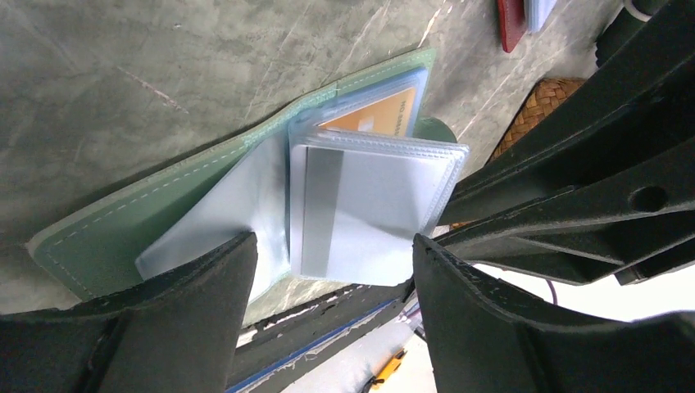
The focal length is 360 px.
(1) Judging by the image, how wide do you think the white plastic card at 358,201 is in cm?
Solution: 6.2 centimeters
